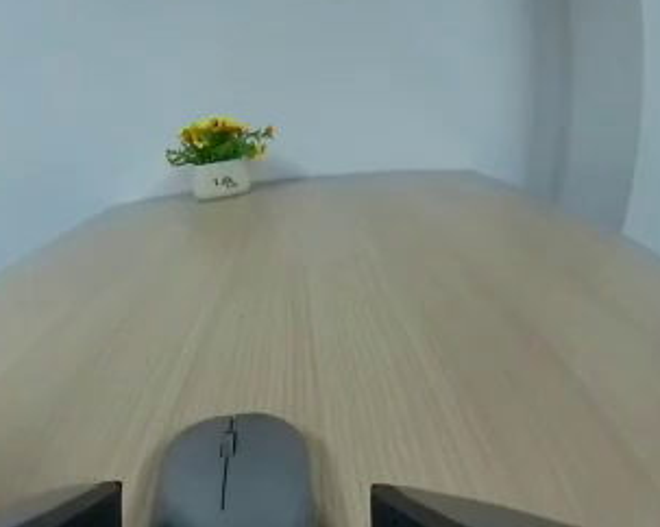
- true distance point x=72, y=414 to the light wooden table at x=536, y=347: 288mm.
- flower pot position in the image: x=221, y=151
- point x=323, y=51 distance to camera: 747mm.
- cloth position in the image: Not in this picture.
